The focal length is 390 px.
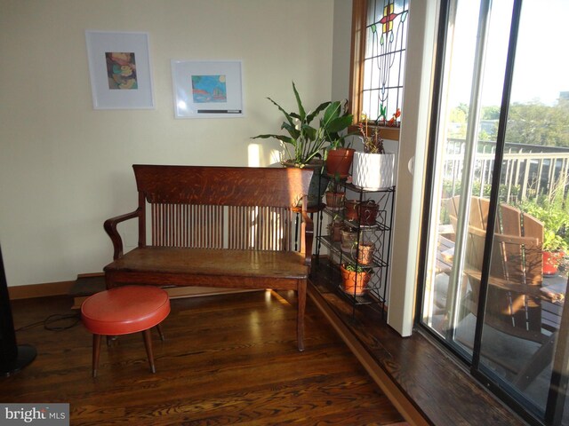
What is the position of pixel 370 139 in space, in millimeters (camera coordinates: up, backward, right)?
(435, -2328, 509)

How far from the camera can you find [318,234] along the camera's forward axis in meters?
3.15

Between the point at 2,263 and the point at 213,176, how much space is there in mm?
1331

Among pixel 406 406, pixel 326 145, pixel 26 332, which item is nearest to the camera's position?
pixel 406 406

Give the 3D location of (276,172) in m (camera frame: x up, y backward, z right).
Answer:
(0.28, -2.69, -0.05)

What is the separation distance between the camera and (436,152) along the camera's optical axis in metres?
2.08

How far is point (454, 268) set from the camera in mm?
2051

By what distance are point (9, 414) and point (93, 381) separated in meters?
0.38

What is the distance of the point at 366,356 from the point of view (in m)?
2.19

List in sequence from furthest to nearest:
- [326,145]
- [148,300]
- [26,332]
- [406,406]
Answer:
[326,145], [26,332], [148,300], [406,406]

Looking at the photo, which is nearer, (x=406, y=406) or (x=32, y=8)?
(x=406, y=406)

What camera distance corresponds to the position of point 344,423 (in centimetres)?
185

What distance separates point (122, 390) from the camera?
6.75ft

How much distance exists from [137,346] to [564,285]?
2289 mm

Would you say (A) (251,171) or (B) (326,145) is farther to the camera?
(B) (326,145)

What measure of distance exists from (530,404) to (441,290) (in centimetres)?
68

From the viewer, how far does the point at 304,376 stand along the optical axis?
85.7 inches

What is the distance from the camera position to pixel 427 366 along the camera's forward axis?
6.44 feet

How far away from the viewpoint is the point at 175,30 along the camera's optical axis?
3.02 m

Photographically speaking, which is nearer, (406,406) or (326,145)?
(406,406)

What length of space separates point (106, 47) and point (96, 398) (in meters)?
2.41

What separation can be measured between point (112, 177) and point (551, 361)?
3.04m

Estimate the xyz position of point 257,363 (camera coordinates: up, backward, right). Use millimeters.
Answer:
(-877, -2285, -158)
